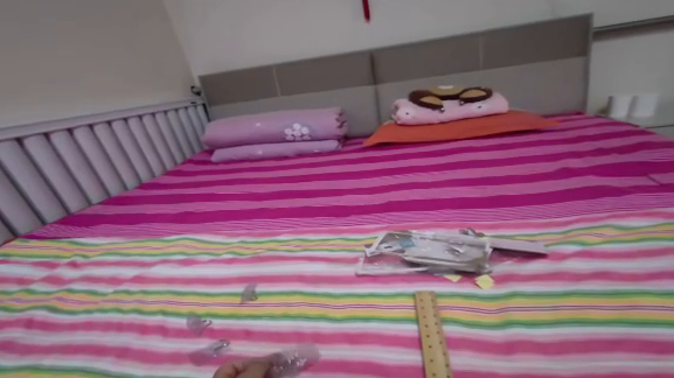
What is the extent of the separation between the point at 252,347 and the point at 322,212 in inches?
21.27

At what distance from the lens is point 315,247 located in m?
0.807

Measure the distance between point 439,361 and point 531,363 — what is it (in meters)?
0.114

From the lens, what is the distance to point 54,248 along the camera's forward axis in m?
0.975

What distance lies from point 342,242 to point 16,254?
91.9 cm

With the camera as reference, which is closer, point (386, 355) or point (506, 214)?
point (386, 355)

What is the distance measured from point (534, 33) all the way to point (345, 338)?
2074 mm

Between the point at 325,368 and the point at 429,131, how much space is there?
4.647ft

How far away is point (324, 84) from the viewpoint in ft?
6.767

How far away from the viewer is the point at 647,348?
17.92 inches

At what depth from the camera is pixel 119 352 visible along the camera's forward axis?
547mm

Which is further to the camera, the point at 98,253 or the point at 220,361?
the point at 98,253

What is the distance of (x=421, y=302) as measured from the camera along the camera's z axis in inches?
21.91

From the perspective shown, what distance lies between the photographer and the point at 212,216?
1.087 metres

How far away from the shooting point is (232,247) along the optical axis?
865 mm

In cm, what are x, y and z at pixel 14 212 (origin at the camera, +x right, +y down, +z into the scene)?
(-108.3, 10.5, 117.7)

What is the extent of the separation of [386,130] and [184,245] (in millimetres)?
1155

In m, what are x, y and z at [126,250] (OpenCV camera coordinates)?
(-0.549, 0.212, 0.919)

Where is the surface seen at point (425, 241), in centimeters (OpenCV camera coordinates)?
(16.8, 13.3, 70.2)

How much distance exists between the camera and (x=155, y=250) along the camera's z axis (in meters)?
0.891
